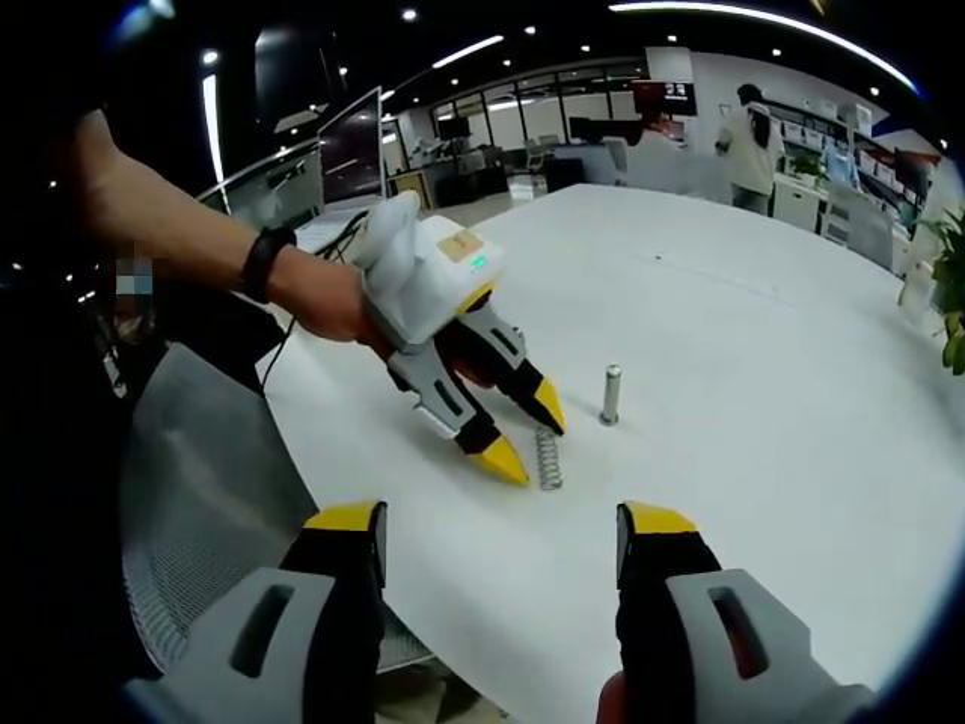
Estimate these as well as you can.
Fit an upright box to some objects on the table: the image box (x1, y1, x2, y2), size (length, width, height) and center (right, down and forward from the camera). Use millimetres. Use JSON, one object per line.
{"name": "metal pin", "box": [599, 365, 621, 425], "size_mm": [13, 8, 57], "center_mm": [101, 30, 238]}

